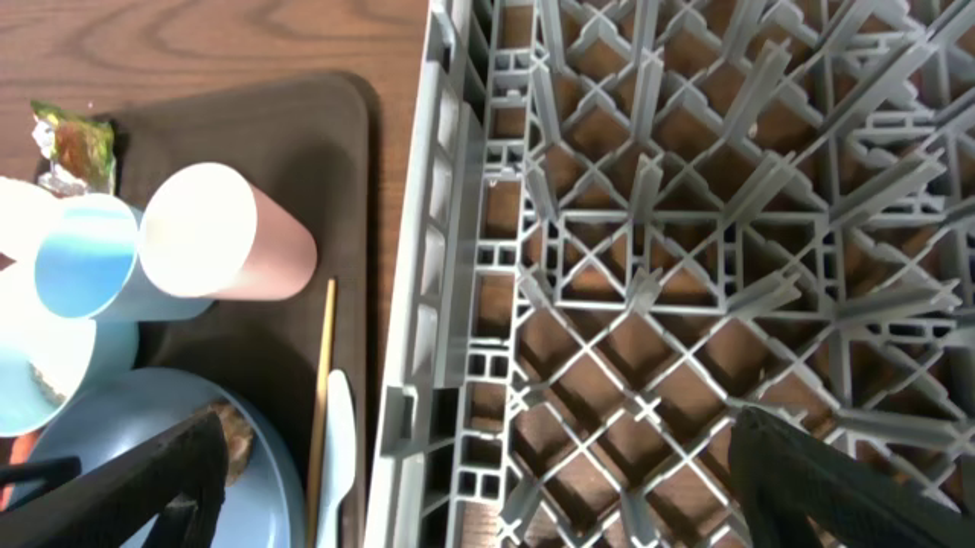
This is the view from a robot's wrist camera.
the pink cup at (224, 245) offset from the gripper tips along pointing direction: 8.7 in
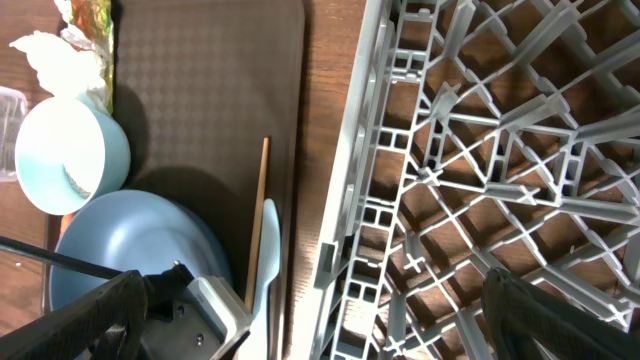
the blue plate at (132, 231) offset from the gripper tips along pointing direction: 8.5 in
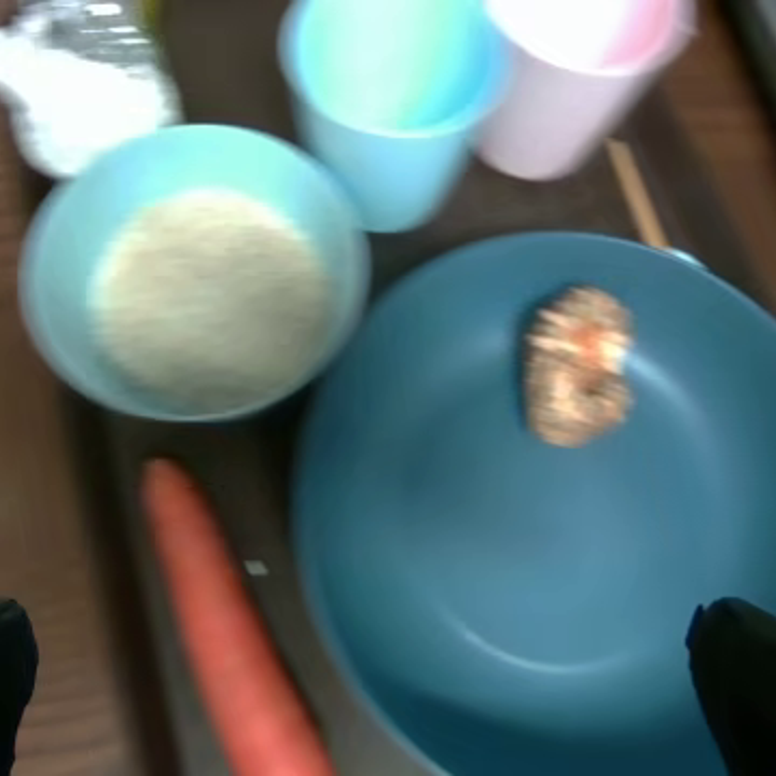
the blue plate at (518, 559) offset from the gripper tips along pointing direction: 5.7 in
